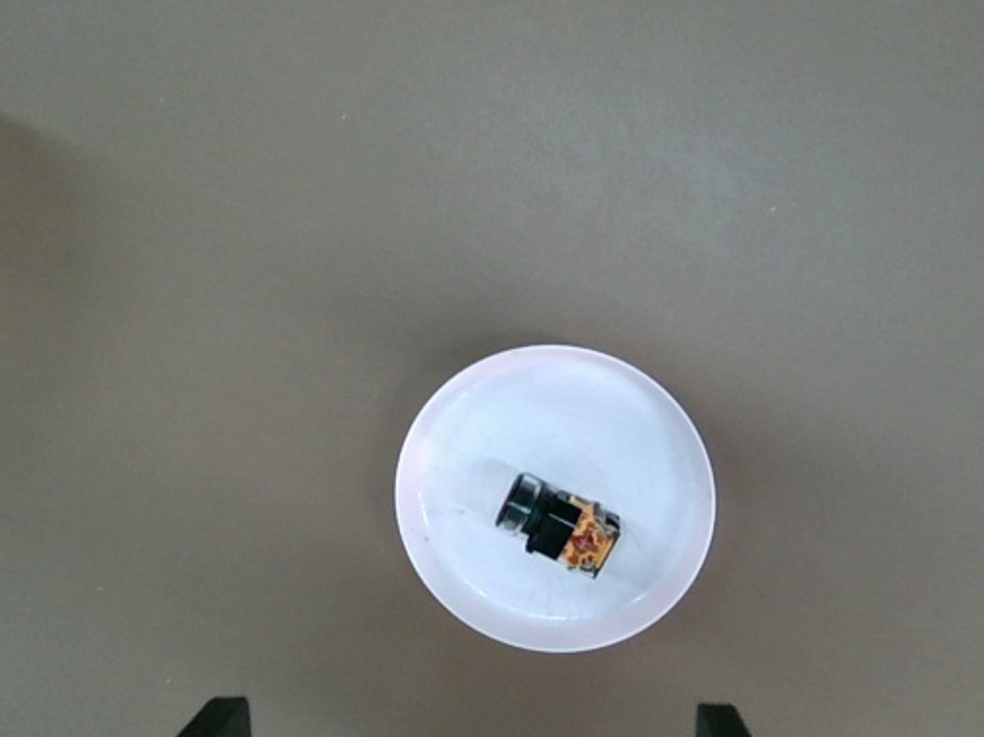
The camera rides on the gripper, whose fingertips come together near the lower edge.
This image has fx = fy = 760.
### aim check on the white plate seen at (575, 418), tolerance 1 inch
No

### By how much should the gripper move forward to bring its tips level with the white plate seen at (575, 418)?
10.9 inches

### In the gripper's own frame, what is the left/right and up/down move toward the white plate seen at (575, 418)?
Right: 1.5 inches and up: 1.7 inches

